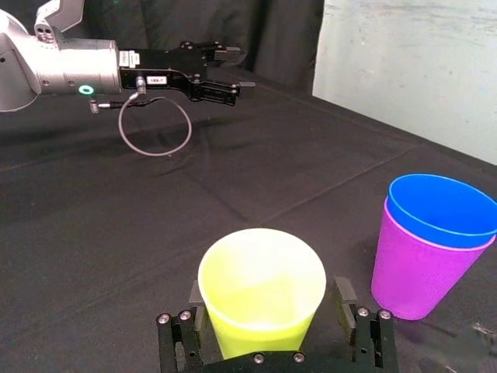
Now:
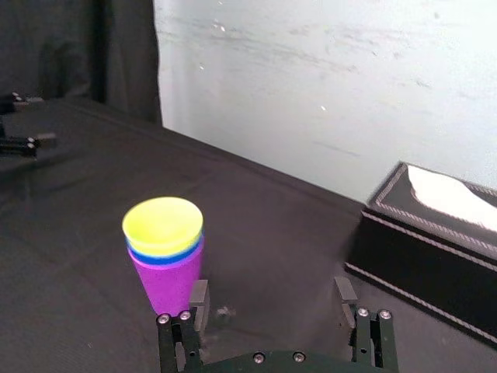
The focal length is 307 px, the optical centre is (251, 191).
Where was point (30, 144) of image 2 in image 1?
[234, 91]
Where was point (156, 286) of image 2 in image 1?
[420, 272]
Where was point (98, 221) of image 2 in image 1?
[281, 185]
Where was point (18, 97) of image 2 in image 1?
[219, 45]
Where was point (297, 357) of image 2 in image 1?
on the gripper
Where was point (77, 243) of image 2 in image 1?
[264, 204]
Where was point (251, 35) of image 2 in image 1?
[444, 0]
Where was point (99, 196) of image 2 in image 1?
[276, 159]
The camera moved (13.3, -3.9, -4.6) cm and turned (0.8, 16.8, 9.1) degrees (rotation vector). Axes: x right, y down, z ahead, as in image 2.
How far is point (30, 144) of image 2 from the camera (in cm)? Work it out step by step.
Same point in image 1: (234, 91)
Lens distortion: small
Corrected for the turn = (234, 91) rotated by (-0.8, -16.8, -9.1) degrees = (123, 101)
Parallax in x = 123 - 30 = 93 px
Pixels from centre = 123 - 251 = -128 px
Depth = (focal length · move right - pixels from centre · move ahead) / parallax = (307 · 13.3 - (-128) · (-4.6)) / 93 = (4083.1 - 588.8) / 93 = 3494.3 / 93 = 37.6 cm
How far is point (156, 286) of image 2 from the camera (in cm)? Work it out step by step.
Same point in image 1: (420, 272)
Lens distortion: small
Corrected for the turn = (420, 272) rotated by (-0.8, -16.8, -9.1) degrees = (326, 249)
Parallax in x = 326 - 156 = 170 px
Pixels from centre = 326 - 251 = 75 px
Depth = (focal length · move right - pixels from centre · move ahead) / parallax = (307 · 13.3 - 75 · (-4.6)) / 170 = (4083.1 - (-345)) / 170 = 4428.1 / 170 = 26.0 cm
